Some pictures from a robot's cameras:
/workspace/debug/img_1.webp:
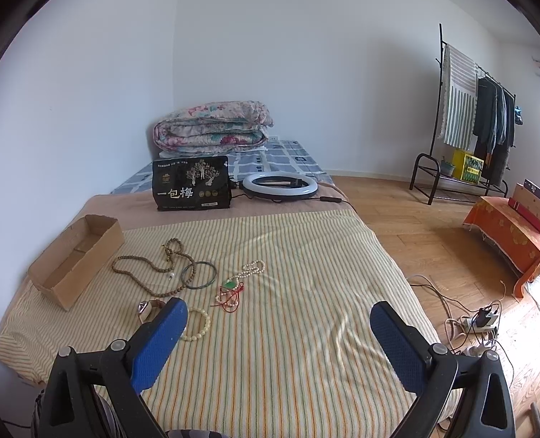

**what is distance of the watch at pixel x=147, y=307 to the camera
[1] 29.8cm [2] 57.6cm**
1

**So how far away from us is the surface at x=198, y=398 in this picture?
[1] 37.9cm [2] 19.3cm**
2

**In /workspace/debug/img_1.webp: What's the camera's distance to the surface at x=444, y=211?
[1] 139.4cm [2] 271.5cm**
1

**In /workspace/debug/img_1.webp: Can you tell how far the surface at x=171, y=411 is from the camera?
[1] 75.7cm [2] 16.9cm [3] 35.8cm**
2

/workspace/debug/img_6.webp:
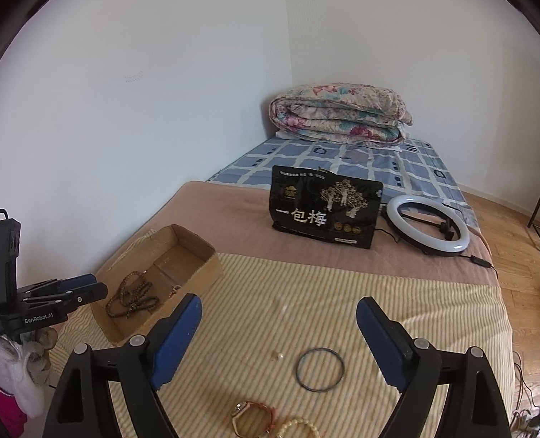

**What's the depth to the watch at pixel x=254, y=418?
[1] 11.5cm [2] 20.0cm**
2

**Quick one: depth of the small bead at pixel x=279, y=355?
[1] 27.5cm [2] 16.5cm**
1

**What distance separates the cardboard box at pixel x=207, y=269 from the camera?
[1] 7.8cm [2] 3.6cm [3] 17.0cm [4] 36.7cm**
4

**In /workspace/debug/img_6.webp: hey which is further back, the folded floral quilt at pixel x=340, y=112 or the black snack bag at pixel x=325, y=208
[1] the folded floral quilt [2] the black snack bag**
1

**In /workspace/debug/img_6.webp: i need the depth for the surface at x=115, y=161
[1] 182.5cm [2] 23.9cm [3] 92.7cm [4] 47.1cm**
4

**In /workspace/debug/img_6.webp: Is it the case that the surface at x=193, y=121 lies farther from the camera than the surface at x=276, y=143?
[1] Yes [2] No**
2

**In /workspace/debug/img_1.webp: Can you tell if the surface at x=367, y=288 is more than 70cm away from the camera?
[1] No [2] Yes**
1

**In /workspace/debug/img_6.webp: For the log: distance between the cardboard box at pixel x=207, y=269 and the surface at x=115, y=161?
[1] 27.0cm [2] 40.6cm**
2

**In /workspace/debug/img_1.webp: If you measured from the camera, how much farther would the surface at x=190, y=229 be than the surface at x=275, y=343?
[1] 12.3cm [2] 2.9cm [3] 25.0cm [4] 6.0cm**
3

